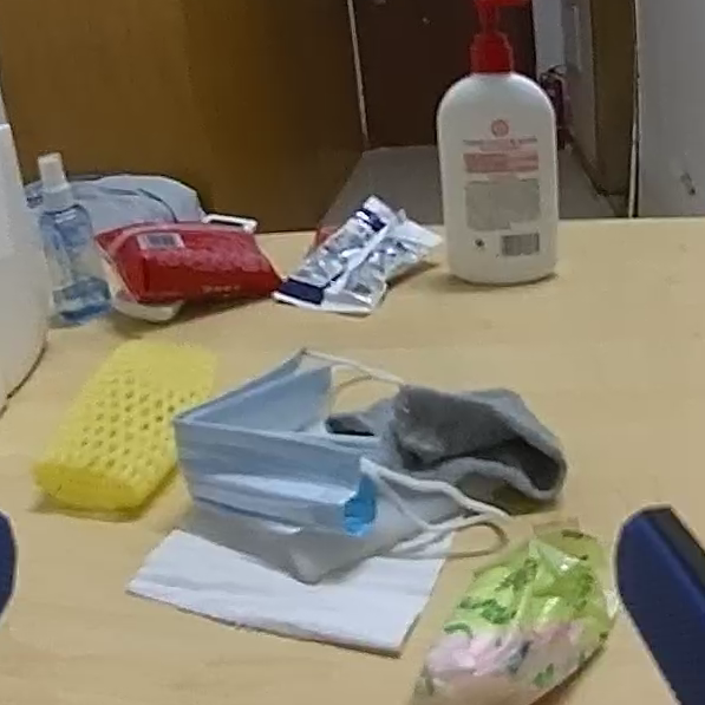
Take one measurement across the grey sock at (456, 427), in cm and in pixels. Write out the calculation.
True span ≈ 4.0 cm
Edge pixels: (436, 480), (470, 391)
Span in pixels = √((470 - 436)² + (480 - 391)²) = 95 px
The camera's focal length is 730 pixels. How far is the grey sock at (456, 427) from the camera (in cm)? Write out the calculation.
Distance = focal length × true span / span in pixels = 730 × 4.0 / 95 = 30.7 cm
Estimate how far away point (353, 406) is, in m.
0.385
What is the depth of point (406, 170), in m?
3.736
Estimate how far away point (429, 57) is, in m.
3.989
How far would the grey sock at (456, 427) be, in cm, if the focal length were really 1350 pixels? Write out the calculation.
Distance = focal length × true span / span in pixels = 1350 × 4.0 / 95 = 56.8 cm
